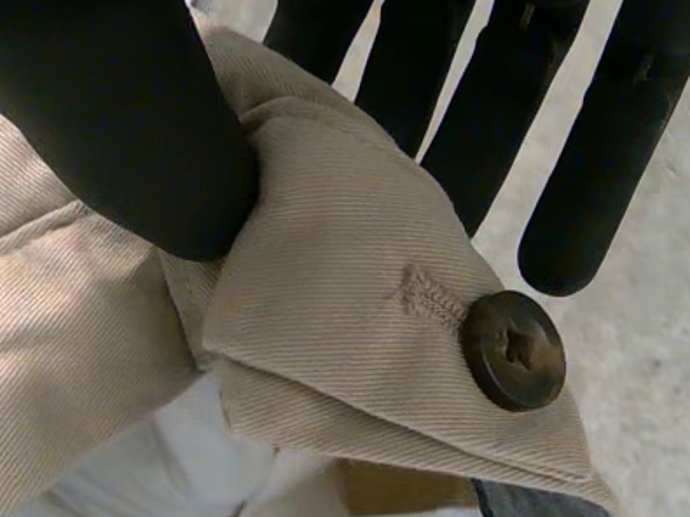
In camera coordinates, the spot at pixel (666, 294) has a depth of 607mm.
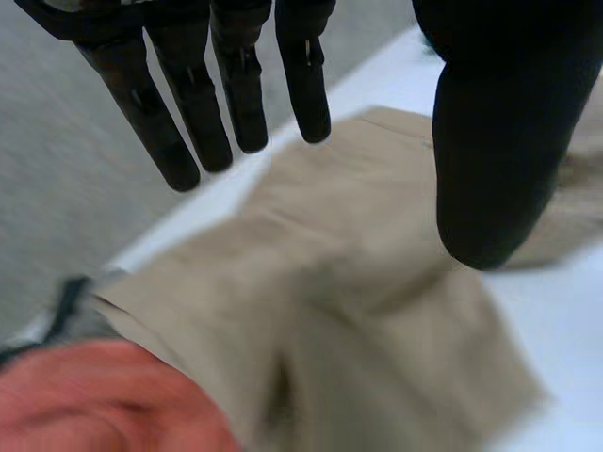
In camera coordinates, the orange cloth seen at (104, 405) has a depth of 262mm.
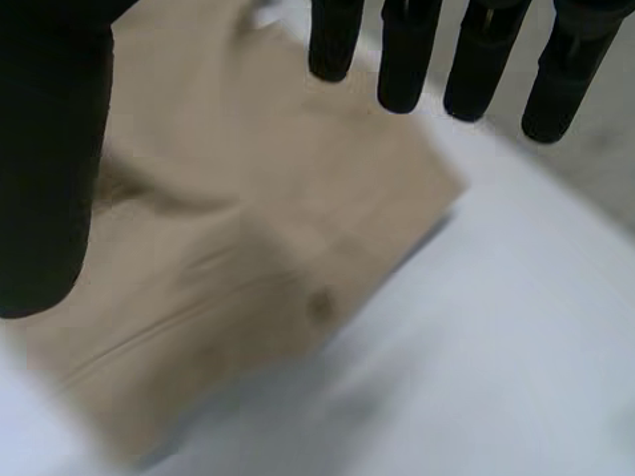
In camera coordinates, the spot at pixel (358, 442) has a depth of 253mm.
